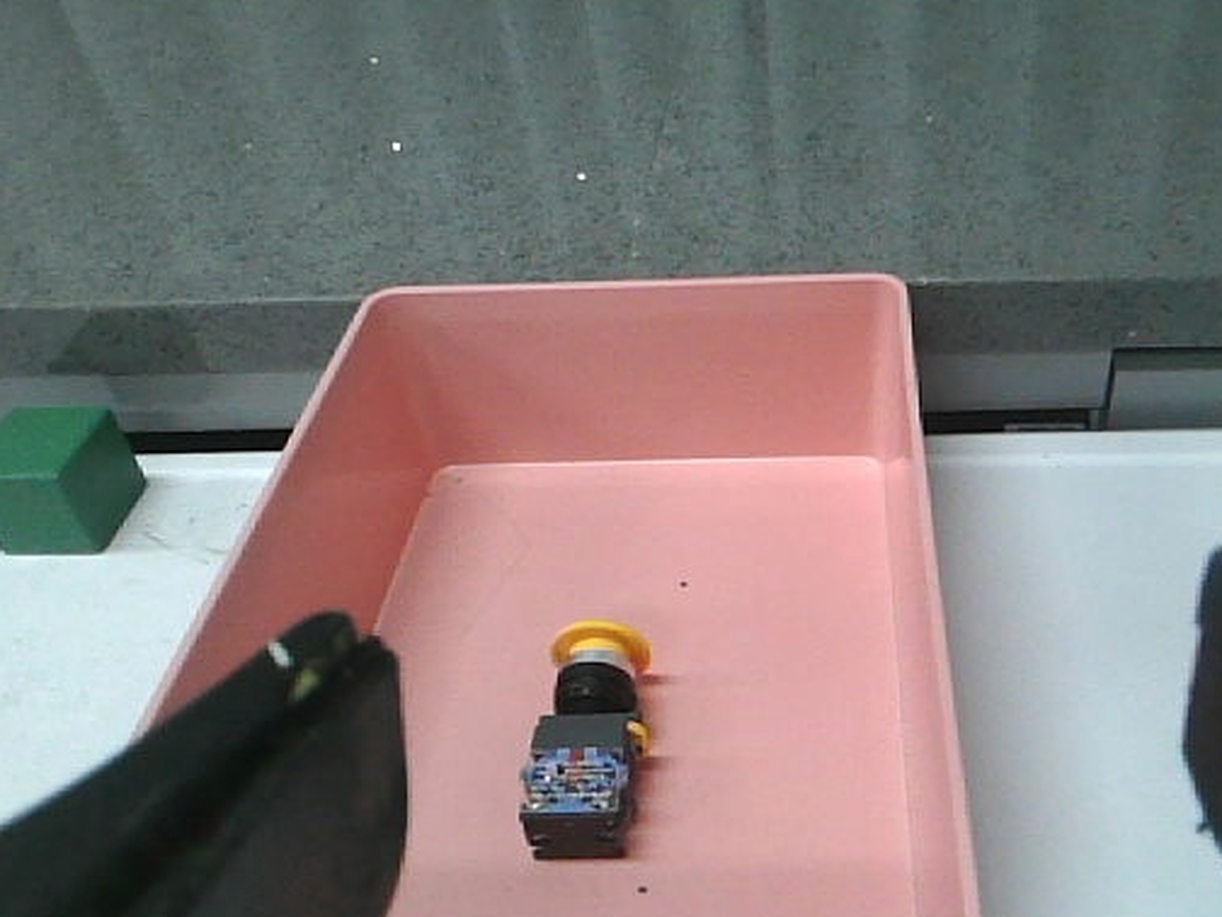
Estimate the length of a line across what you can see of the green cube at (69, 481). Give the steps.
Actual span ≈ 6.6 cm
Endpoints: (69, 408), (69, 551)
Span in the image = 551 - 408 = 143 px
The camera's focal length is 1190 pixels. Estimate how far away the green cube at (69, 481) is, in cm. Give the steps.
Distance = focal length · actual span / span in the image = 1190 · 6.6 / 143 = 54.9 cm
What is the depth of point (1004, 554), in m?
0.52
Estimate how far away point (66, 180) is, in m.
0.65
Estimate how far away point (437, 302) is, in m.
0.52
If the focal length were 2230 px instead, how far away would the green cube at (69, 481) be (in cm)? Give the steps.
Distance = focal length · actual span / span in the image = 2230 · 6.6 / 143 = 102.9 cm
